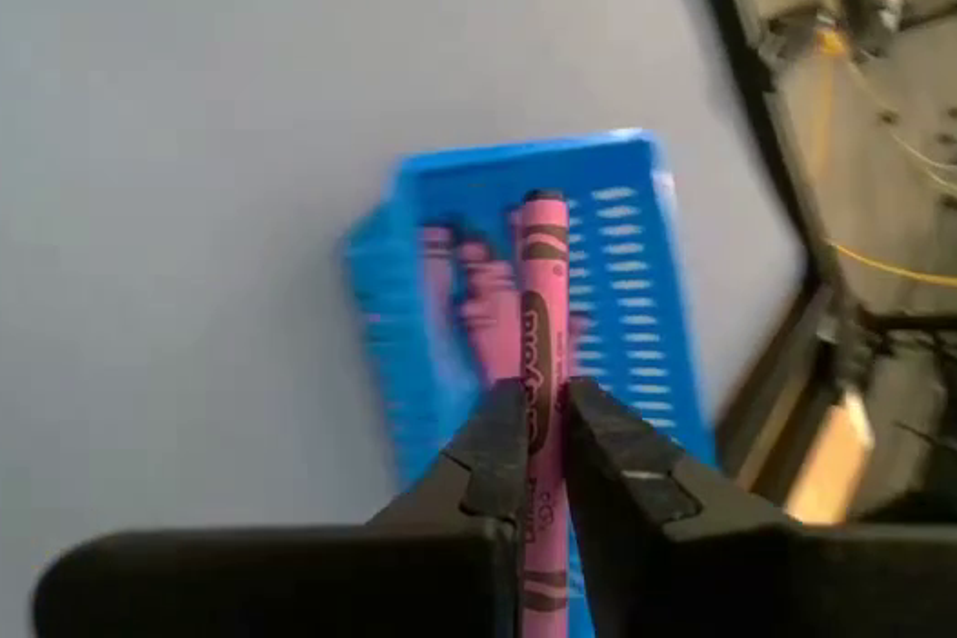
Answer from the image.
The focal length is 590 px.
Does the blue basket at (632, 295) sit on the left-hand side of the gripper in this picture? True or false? false
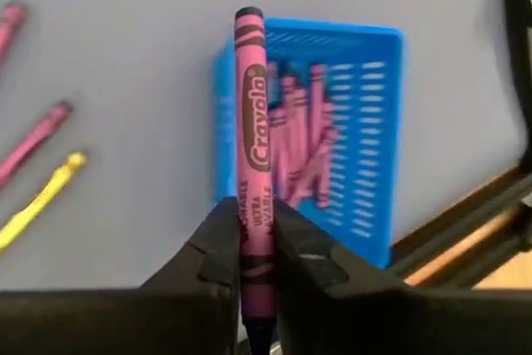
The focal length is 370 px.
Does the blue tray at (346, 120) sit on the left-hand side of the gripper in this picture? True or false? false
